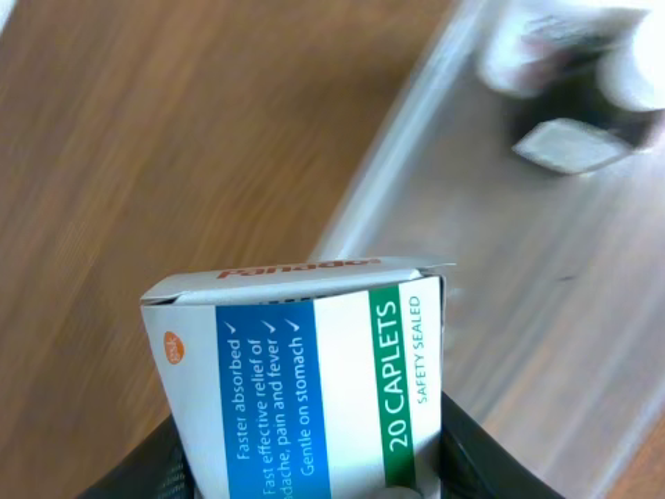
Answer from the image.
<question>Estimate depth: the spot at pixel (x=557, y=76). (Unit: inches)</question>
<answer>8.3 in</answer>
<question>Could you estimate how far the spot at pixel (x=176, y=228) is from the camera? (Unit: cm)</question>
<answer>29.3 cm</answer>
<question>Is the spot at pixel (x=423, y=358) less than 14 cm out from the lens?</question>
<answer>yes</answer>
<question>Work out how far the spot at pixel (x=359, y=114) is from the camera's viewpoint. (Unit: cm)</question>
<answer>27.6 cm</answer>
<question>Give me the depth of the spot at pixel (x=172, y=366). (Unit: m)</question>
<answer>0.066 m</answer>
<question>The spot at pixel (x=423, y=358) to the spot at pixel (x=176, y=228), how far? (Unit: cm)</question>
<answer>25.5 cm</answer>
